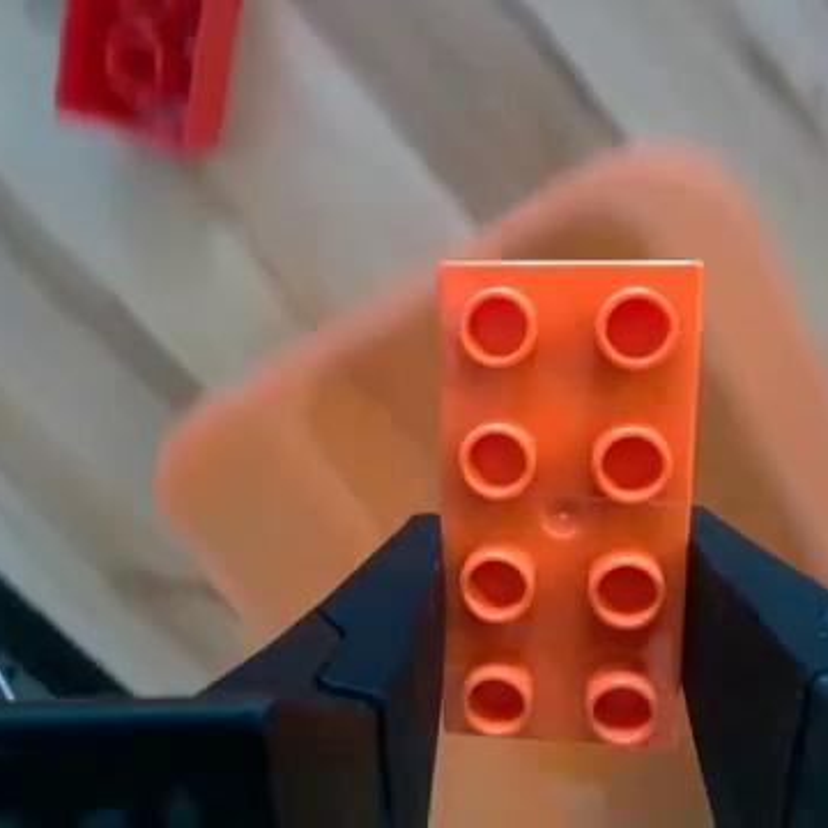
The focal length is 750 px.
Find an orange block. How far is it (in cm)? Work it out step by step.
Position in the image: (569, 376)
Edge pixels: (569, 263), (569, 739)
Size in the image = 739 − 263 = 476 px
True size ≈ 5.9 cm
Depth = focal length × true size ÷ size in the image = 750 × 5.9 ÷ 476 = 9.3 cm
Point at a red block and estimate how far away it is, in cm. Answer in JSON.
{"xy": [146, 47], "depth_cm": 16.7}
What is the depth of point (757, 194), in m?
0.19
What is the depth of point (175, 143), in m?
0.17
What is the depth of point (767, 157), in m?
0.19
